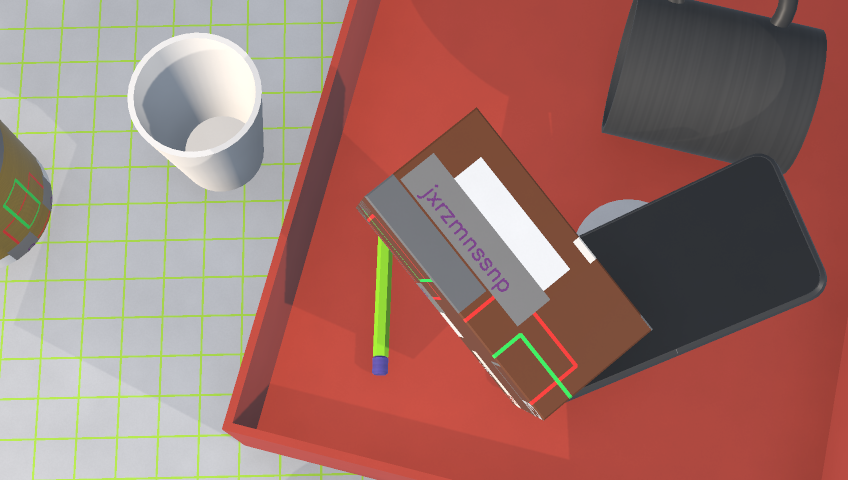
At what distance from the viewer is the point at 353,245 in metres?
0.653

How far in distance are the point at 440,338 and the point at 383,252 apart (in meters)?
0.056

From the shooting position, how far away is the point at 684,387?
633mm

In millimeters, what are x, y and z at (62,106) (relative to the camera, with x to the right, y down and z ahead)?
(-206, -76, 678)

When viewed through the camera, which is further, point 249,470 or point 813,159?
point 813,159

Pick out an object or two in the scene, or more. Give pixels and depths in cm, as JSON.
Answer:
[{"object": "box", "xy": [503, 266], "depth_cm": 52.3}, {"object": "phone", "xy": [708, 261], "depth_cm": 58.5}]

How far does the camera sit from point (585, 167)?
665mm

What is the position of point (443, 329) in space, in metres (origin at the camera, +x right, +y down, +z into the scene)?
(0.010, 0.048, 0.641)

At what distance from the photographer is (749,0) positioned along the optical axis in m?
0.693

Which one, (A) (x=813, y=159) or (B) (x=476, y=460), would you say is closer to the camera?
(B) (x=476, y=460)

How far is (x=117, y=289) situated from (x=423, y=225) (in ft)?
0.703

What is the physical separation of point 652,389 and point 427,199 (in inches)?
7.50

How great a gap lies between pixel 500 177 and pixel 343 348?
162mm

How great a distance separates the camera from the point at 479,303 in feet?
1.709

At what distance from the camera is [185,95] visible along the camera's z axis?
2.101ft

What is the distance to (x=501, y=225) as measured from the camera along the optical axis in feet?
1.717

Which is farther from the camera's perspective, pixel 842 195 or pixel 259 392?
pixel 842 195

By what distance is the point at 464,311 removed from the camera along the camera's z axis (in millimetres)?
520
